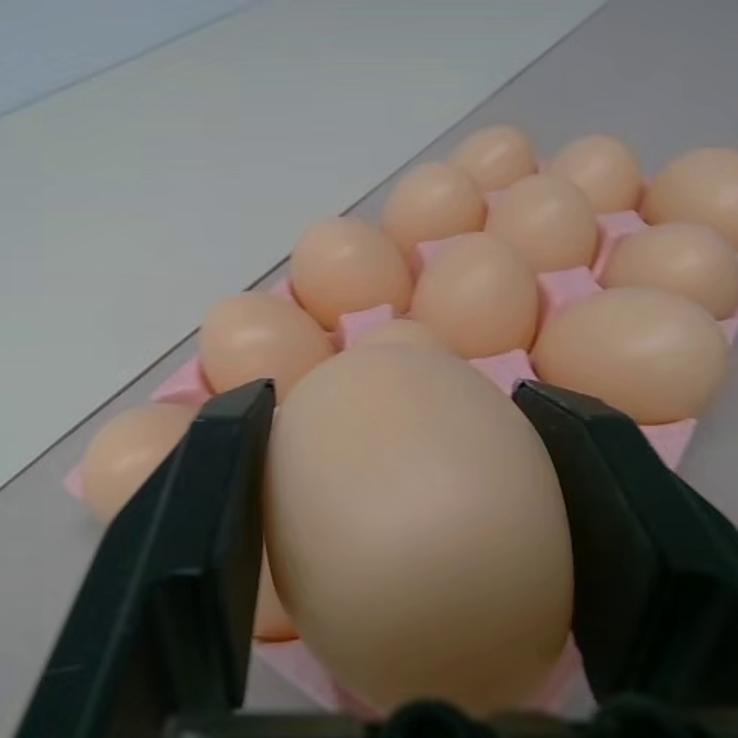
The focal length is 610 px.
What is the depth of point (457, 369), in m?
0.085
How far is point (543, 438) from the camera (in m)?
0.089
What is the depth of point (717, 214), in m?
0.196
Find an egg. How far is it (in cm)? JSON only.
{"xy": [418, 538], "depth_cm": 6.7}
